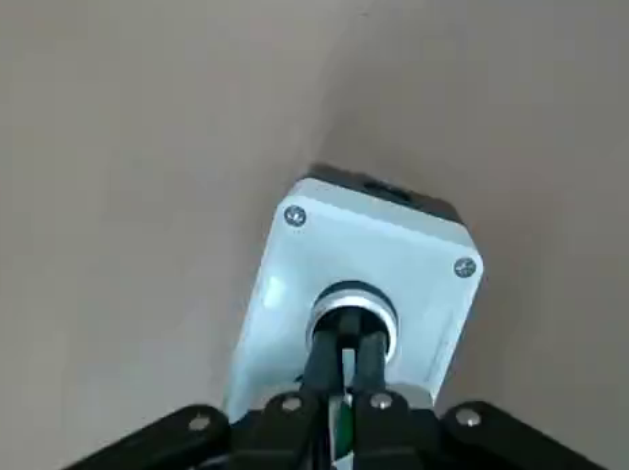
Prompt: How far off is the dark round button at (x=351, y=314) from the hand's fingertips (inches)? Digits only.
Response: 0.5

